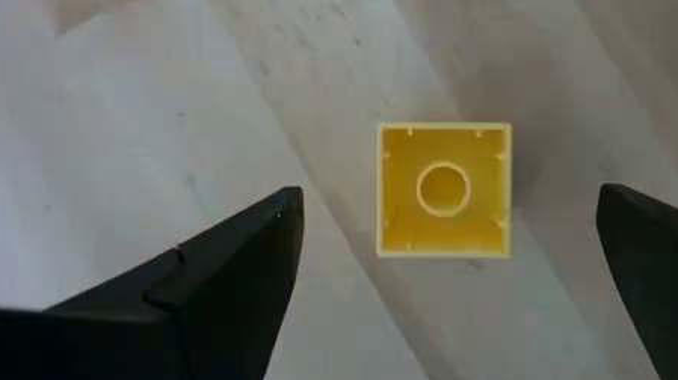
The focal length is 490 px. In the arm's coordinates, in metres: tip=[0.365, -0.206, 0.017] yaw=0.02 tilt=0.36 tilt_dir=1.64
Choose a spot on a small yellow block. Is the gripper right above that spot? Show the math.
Small yellow block: at (444, 189)
Going straight down, the gripper lands at: (451, 197)
Offset right in the image ≈ -0.001 m
Offset up in the image ≈ 0.002 m
Image right, in the arm's axes = (cos(yaw), sin(yaw)) = (cos(0.02), sin(0.02)) = (1.000, 0.020)
Image up, in the arm's axes = (-sin(yaw), cos(yaw)) = (-0.020, 1.000)
Move = offset right × image right + offset up × image up = -0.001 × (1.000, 0.020) + 0.002 × (-0.020, 1.000) = (-0.001, 0.002) m
New position = tip + move = (0.365, -0.206) + (-0.001, 0.002) = (0.364, -0.204) m
Distance to move = √((-0.001)² + 0.002²) = 0.002 m
Lined up (within 0.02 m)? 0.002 < 0.02, so yes
